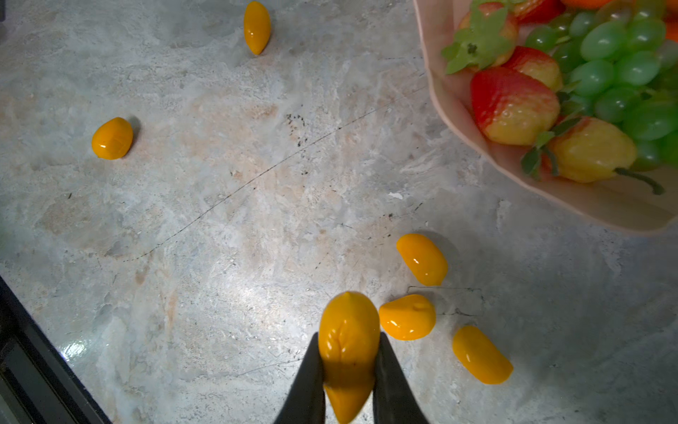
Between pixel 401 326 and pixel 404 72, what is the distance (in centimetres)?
19.3

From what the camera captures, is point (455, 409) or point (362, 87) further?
point (362, 87)

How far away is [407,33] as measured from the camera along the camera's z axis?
215 mm

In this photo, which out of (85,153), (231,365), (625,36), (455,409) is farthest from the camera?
(85,153)

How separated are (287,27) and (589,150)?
0.254m

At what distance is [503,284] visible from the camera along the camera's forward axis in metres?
0.177

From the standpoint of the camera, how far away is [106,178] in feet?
0.774

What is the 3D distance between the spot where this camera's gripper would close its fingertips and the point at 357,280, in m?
0.096

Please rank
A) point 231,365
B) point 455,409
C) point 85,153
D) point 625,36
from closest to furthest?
point 625,36
point 455,409
point 231,365
point 85,153

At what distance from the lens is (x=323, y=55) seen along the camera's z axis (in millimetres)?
223

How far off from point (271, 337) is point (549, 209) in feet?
0.773

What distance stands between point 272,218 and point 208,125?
0.109 m

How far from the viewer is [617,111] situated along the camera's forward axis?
0.137 meters

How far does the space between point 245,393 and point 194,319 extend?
7.1cm

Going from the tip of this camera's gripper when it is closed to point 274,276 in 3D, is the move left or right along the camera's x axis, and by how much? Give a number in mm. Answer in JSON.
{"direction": "left", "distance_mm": 60}

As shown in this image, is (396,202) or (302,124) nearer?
(396,202)

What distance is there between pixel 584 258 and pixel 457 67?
0.517 ft

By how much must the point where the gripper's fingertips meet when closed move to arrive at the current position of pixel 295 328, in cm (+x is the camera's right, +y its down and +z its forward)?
(-4.0, 3.9, 9.7)

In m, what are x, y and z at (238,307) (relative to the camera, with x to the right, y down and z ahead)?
(-0.089, 0.077, 0.200)

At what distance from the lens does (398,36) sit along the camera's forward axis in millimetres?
216

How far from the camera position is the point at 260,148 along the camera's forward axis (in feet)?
0.715

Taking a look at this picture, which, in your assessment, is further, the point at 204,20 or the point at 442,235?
the point at 204,20

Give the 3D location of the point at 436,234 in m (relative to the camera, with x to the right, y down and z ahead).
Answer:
(0.073, 0.018, 0.188)

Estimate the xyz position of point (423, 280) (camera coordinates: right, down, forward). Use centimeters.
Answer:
(5.5, 4.6, 16.7)

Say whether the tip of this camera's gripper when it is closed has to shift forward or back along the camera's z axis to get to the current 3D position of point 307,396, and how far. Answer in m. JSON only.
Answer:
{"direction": "back", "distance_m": 0.029}

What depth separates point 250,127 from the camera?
0.222 meters

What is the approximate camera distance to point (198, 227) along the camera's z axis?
8.47 inches
